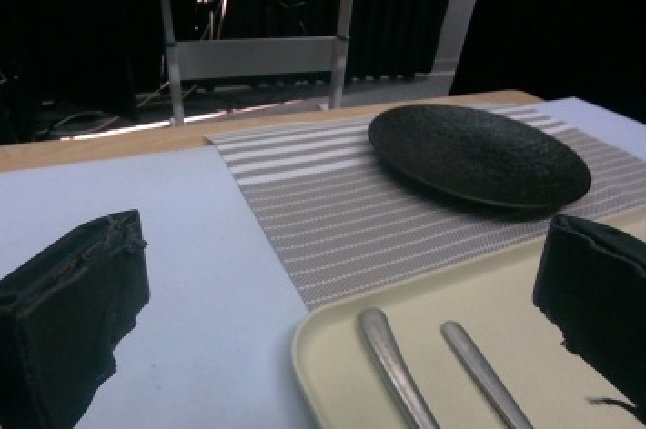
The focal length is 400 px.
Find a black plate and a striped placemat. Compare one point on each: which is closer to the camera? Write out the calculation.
Black plate: pixel (472, 153), depth ≈ 40.7 cm
Striped placemat: pixel (361, 233), depth ≈ 30.2 cm
Depths: 30.2 < 40.7
Closer to the camera: striped placemat
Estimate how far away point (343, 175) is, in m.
0.37
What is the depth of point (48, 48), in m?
1.53
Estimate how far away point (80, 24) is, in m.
1.45
